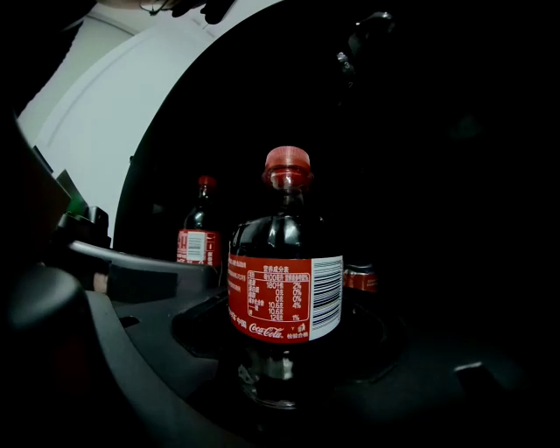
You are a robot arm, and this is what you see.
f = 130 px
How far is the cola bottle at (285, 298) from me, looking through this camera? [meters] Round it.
0.05 meters from the camera.

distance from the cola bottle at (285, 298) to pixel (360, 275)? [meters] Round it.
Just about 0.14 meters.

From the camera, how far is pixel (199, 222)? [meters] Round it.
Maybe 0.16 meters.

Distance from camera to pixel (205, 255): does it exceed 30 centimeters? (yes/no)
no

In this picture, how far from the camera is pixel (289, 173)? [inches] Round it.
About 3 inches from the camera.

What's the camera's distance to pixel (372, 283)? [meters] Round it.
Around 0.14 meters.

